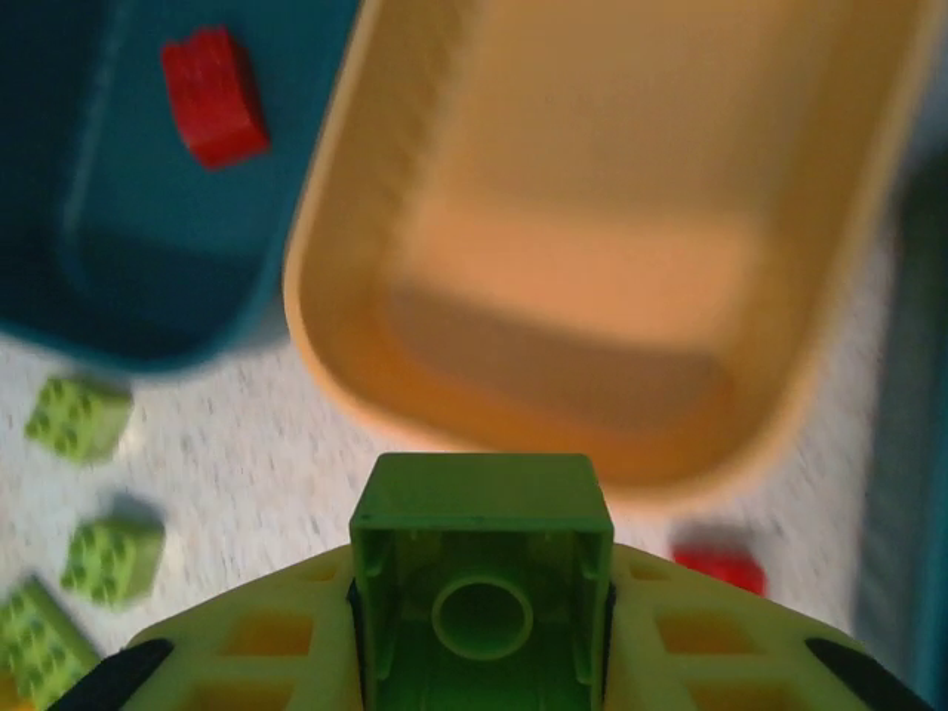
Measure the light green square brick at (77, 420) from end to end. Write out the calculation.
Physical span ~ 3.3 cm
Endpoints: (62, 457), (93, 385)
Span in the image = sqrt((93 - 62)**2 + (457 - 385)**2) = 78 px
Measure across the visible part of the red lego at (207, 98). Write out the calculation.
Physical span ~ 3.6 cm
Endpoints: (172, 108), (255, 86)
Span in the image = sqrt((255 - 172)**2 + (108 - 86)**2) = 86 px
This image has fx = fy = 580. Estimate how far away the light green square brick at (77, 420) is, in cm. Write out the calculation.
Distance from the camera = focal length * physical span / span in the image = 580 * 3.3 / 78 = 24.5 cm
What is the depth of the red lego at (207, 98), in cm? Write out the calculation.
Distance from the camera = focal length * physical span / span in the image = 580 * 3.6 / 86 = 24.3 cm
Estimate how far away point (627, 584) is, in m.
0.075
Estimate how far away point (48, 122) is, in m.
0.257
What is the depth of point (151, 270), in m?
0.266
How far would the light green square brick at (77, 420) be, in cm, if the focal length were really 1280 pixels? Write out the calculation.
Distance from the camera = focal length * physical span / span in the image = 1280 * 3.3 / 78 = 54.2 cm
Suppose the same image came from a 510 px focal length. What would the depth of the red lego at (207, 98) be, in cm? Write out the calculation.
Distance from the camera = focal length * physical span / span in the image = 510 * 3.6 / 86 = 21.3 cm
